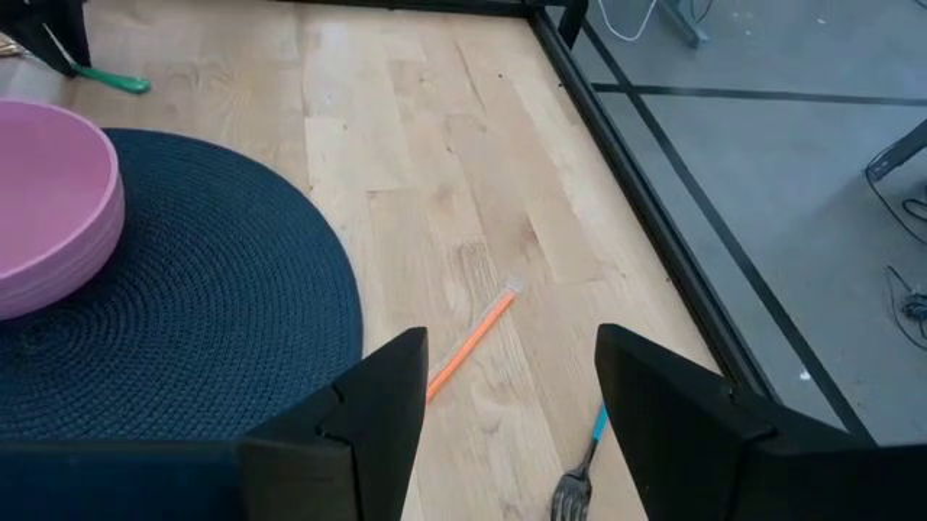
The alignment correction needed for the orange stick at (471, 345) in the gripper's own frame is 0.007 m to the left and 0.120 m down.
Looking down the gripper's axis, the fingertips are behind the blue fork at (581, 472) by 0.141 m.
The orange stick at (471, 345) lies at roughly 0.341 m from the camera.
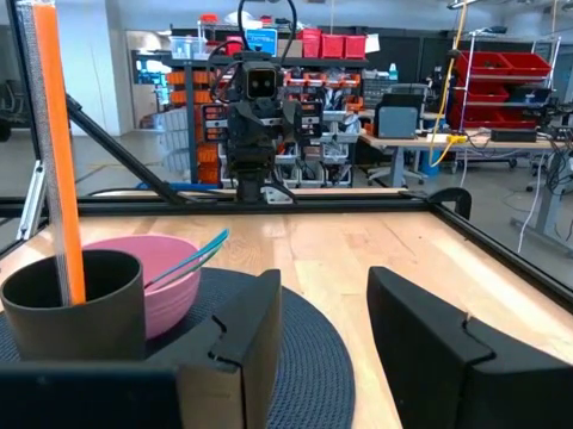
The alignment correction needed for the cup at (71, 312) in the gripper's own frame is 0.123 m to the left and 0.062 m down.
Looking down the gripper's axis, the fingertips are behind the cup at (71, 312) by 0.074 m.
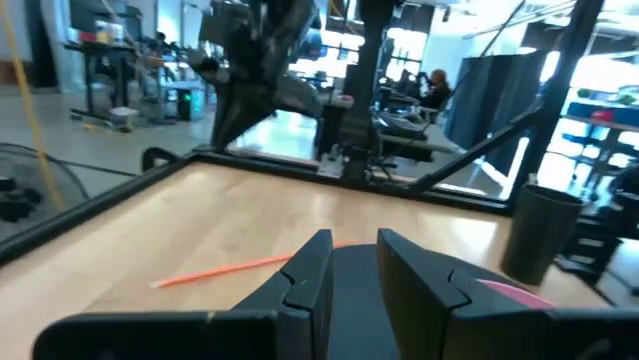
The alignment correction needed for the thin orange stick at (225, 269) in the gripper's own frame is 0.127 m to the left and 0.174 m down.
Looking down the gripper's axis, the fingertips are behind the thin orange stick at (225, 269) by 0.231 m.
